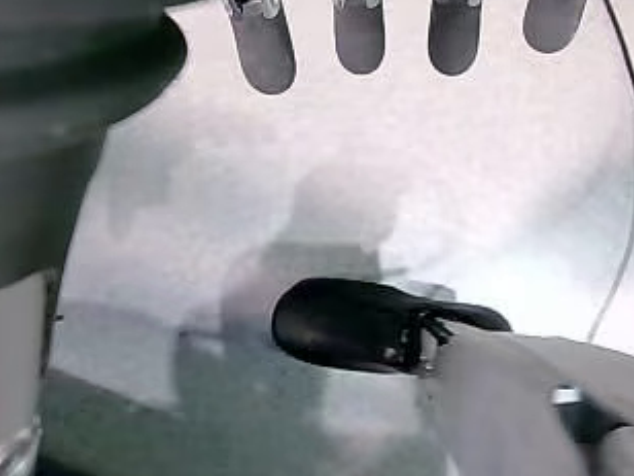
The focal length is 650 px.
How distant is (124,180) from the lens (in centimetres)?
57.1

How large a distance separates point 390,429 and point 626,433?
0.39 m

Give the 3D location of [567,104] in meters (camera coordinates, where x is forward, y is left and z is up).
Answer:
(0.540, -0.217, 0.116)

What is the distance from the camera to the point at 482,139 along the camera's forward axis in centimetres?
54.7

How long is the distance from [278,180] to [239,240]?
61 mm

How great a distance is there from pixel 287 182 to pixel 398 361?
0.602ft

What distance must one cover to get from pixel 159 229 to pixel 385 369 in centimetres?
22.7

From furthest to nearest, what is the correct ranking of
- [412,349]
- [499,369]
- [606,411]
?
1. [412,349]
2. [499,369]
3. [606,411]

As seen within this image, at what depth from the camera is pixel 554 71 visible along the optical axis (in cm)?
54.0

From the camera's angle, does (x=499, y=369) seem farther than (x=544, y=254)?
No

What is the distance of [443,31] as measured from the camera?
169 mm

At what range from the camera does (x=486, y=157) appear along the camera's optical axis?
0.55 meters

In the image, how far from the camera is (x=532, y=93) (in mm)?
543

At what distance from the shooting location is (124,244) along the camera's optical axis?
1.872ft

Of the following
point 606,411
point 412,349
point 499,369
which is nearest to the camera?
point 606,411

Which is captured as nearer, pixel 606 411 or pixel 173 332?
pixel 606 411

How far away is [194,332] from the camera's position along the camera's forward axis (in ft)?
1.86

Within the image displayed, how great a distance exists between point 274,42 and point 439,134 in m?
0.41

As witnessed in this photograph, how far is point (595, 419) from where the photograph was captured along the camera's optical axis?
0.20 meters

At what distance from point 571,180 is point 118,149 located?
15.19 inches

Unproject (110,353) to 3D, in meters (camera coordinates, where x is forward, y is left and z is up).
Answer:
(0.571, 0.169, -0.095)

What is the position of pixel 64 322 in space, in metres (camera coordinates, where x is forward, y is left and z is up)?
(0.572, 0.206, -0.069)

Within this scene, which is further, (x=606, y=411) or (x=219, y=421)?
(x=219, y=421)
